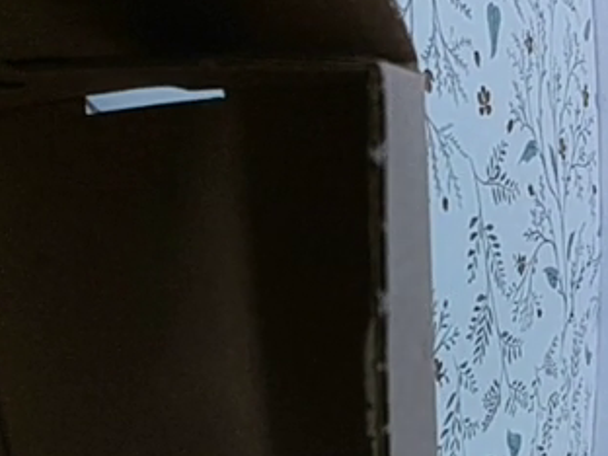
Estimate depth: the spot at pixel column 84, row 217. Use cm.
It's 12.8 cm away.

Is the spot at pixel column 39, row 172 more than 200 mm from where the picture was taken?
no

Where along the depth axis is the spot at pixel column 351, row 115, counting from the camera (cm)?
Maybe 11.0 cm.

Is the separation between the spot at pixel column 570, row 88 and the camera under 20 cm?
no

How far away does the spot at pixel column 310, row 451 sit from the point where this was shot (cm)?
Around 12.2 cm.

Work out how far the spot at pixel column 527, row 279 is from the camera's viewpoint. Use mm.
Roughly 396 mm from the viewpoint.

